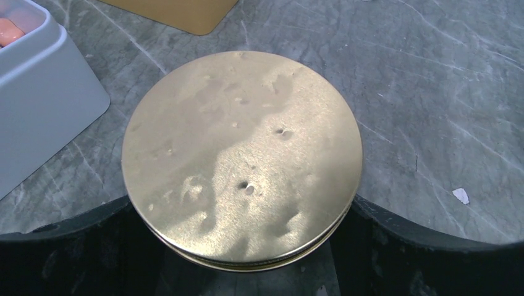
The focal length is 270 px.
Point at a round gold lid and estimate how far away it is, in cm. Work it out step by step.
Pixel: (243, 148)
Opposite edges: (122, 158), (362, 158)
Apparent span = 362 − 122 = 240 px
Actual span ≈ 7.8 cm
Distance from the camera = focal length × actual span ÷ apparent span = 270 × 7.8 ÷ 240 = 8.8 cm
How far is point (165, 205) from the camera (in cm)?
7.9
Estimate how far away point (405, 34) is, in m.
0.235
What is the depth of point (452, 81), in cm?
20.9
